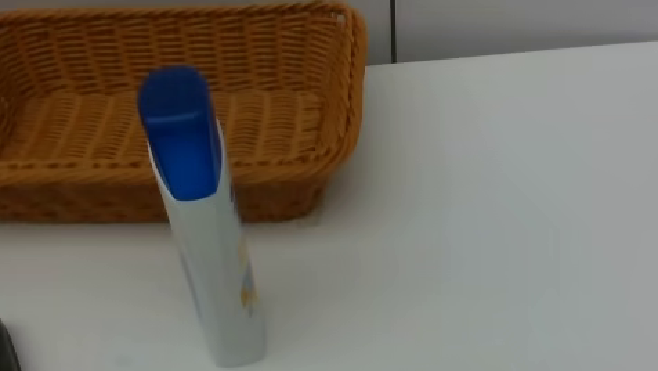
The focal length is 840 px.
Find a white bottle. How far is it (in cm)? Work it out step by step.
Location: (185, 143)
Edge pixels: (170, 224), (235, 209)
Size in pixels = sqrt((235 - 170)^2 + (224 - 209)^2) = 67 px
Real size: about 3.1 cm
Depth = focal length * real size / size in pixels = 840 * 3.1 / 67 = 38.9 cm
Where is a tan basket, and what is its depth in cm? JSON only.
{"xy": [26, 129], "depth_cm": 63.1}
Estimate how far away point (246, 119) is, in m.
0.617
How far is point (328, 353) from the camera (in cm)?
47.1
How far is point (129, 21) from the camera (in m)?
0.621
